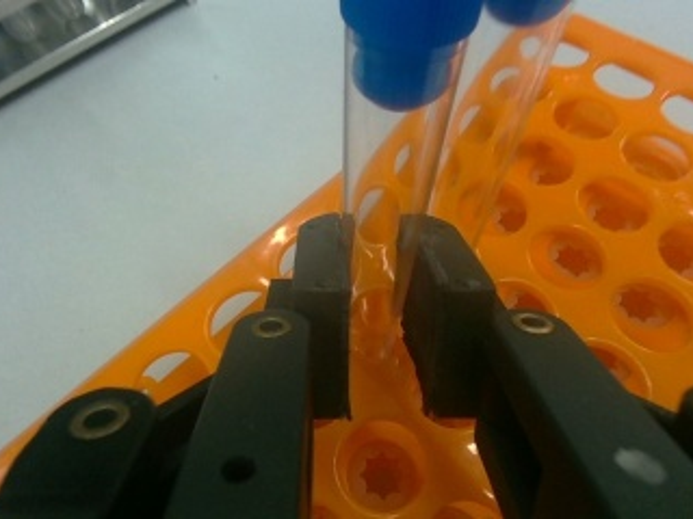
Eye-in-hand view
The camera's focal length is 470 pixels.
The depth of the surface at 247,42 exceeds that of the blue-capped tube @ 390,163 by 0.18 meters.
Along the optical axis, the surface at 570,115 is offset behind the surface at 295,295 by 0.07 meters.
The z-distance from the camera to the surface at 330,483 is 0.10 meters.
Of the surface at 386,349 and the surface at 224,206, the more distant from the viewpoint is the surface at 224,206.
